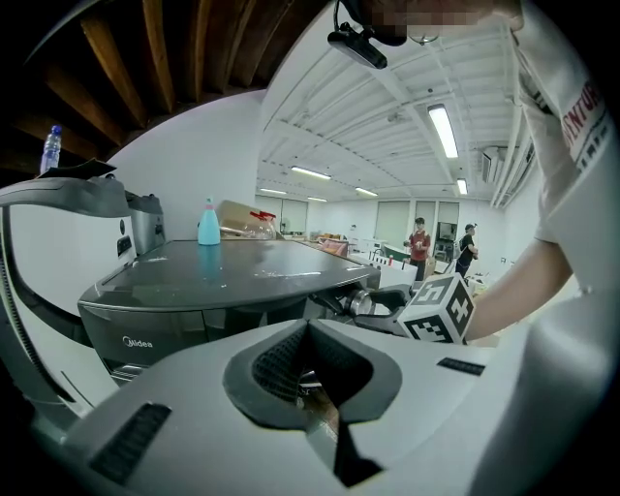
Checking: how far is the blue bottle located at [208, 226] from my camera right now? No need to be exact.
0.5 m
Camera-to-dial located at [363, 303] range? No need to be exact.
0.3 m
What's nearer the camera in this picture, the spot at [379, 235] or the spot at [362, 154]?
the spot at [362, 154]
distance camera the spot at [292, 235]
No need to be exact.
5.8 m
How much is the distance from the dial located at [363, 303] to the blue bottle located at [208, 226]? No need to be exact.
0.5 m
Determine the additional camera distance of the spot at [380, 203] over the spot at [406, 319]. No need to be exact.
4.6 m
